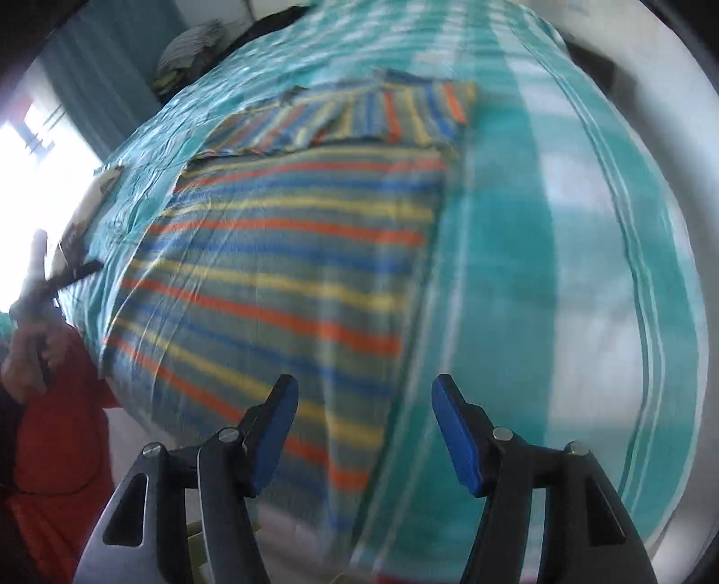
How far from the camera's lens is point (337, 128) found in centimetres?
27.7

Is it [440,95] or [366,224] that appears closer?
[366,224]

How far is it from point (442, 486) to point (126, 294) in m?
0.393

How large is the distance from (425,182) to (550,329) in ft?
0.507

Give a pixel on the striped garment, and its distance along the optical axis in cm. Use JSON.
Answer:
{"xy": [288, 270], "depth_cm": 21.2}

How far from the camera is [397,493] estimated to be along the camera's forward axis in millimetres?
137

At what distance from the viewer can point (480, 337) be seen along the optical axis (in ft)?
0.530

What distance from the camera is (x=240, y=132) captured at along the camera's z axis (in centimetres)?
34.1

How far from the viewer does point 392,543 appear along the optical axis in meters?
0.125

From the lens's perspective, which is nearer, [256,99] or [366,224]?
[366,224]

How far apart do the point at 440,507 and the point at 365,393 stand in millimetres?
87

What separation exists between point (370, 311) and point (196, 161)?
0.385 m

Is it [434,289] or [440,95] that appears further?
[440,95]

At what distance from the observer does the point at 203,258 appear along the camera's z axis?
0.794 ft

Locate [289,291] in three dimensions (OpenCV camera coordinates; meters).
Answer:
(-0.055, -0.013, 0.203)

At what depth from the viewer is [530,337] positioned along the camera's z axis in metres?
0.153

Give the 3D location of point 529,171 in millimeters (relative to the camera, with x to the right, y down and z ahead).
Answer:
(155, -128, 200)

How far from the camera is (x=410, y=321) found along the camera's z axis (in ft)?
0.577
